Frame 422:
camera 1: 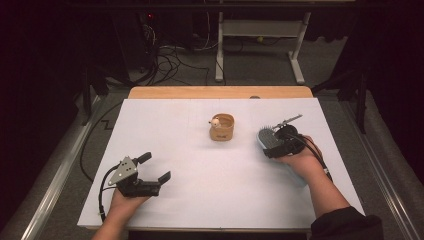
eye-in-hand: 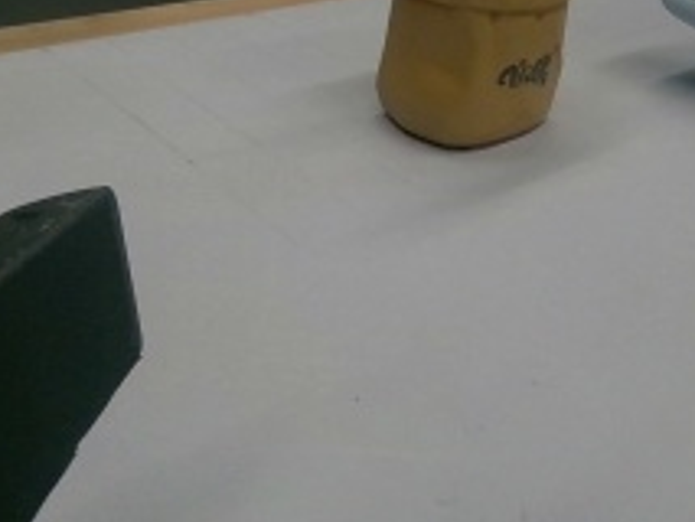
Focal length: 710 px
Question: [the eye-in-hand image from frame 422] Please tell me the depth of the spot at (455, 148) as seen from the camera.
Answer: Looks like 30.6 cm.

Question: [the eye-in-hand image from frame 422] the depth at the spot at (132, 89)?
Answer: 34.6 cm from the camera.

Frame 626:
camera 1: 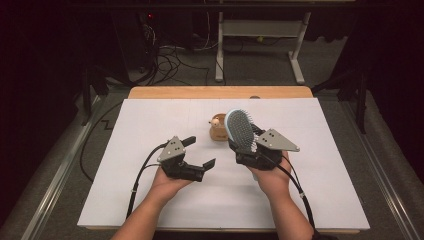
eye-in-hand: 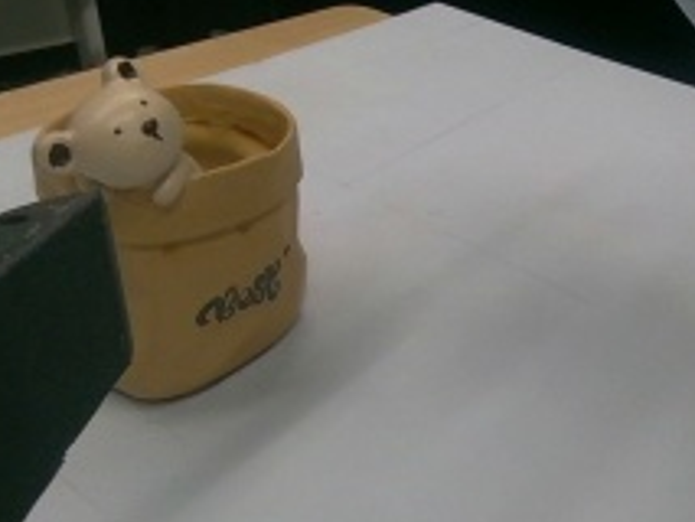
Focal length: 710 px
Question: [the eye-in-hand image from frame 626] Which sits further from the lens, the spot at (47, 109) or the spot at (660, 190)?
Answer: The spot at (47, 109), it's more distant.

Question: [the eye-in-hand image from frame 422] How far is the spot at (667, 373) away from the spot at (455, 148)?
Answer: I get 14.5 cm.

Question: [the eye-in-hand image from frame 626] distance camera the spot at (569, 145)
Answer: About 40.0 cm.

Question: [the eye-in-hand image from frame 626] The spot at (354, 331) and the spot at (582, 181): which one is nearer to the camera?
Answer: The closer one is the spot at (354, 331).

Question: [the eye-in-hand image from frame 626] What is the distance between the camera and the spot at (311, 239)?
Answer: 31.6 cm, roughly.

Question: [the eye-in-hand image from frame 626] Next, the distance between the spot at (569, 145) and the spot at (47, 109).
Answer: My estimate is 30.7 cm.

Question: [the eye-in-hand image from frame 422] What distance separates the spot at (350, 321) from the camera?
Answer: About 21.3 cm.

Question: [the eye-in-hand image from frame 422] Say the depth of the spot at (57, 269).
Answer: It's about 8.0 cm away.

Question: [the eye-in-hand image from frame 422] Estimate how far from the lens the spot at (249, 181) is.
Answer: 27.9 cm, roughly.

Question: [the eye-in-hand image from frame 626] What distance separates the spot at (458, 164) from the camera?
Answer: Its depth is about 37.6 cm.

